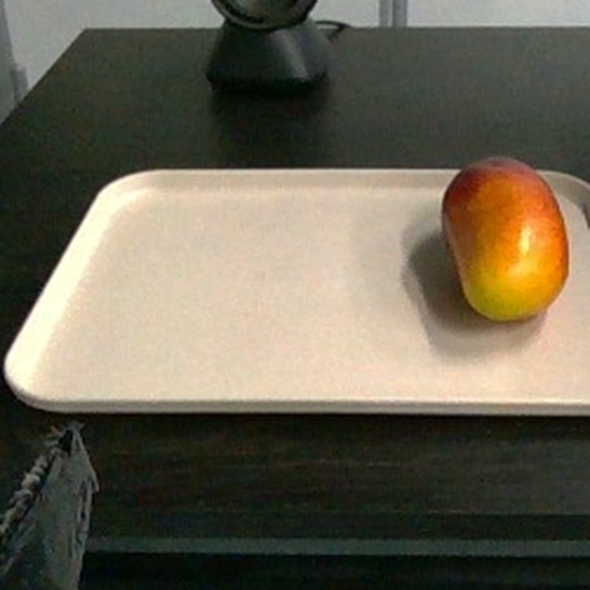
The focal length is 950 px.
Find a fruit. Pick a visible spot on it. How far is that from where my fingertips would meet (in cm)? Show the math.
Where the fingertips would meet: at (468, 455), depth ≈ 10.0 cm
Fruit: at (499, 210), depth ≈ 46.3 cm
Ahead = object depth − fingertip depth = 46.3 − 10.0 = 36.3 cm
Right of the fingertips ≈ 4.6 cm
Down from the fingertips ≈ -3.8 cm
Total distance = √(ahead² + right² + down²) = √(36.3² + 4.6² + (-3.8)²) = 36.8 cm
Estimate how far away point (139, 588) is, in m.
0.383
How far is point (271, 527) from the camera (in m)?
0.373
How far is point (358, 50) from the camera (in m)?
0.823
